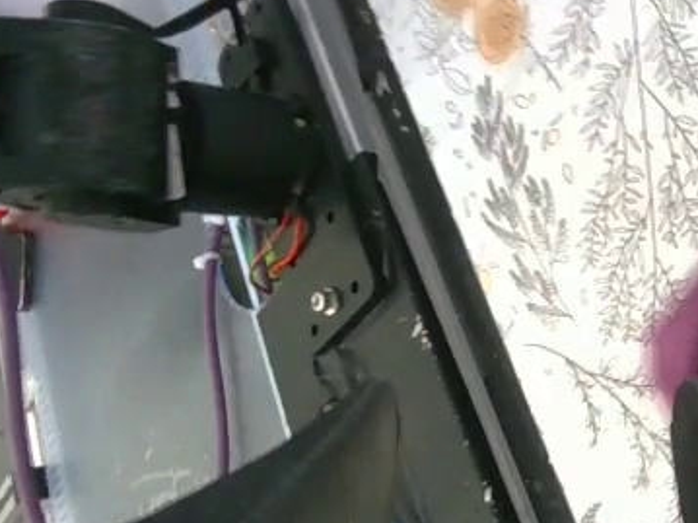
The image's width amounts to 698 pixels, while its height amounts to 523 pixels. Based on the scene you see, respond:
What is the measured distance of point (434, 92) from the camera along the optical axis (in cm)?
37.5

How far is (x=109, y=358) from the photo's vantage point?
674 mm

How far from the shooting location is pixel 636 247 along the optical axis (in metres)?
0.281

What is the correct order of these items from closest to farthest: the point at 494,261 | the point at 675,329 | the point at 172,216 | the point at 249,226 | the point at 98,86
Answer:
the point at 675,329, the point at 494,261, the point at 98,86, the point at 172,216, the point at 249,226

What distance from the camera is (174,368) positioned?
58.2 cm

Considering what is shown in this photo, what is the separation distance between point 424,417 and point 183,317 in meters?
0.244

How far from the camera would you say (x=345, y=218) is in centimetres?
41.5

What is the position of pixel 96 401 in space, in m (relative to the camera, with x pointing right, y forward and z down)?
(-0.187, 0.696, 0.108)

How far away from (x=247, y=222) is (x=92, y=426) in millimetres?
291

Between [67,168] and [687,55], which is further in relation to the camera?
[67,168]

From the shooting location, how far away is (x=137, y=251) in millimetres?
636

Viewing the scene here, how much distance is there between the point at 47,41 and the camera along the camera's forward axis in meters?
0.361

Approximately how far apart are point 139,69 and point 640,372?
0.234m

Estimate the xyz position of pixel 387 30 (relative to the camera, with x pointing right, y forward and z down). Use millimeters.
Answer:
(20, 406, -109)

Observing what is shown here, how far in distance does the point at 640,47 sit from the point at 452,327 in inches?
5.56

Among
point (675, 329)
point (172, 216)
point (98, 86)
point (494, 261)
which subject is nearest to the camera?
point (675, 329)

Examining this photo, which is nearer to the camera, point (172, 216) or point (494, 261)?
point (494, 261)

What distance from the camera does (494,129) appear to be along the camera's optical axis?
34.2 cm

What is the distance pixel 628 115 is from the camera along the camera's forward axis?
28.6 cm

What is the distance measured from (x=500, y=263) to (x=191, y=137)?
0.507 ft

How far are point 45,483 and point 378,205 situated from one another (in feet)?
1.680

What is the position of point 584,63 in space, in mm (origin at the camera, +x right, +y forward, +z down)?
(87, 304, -74)
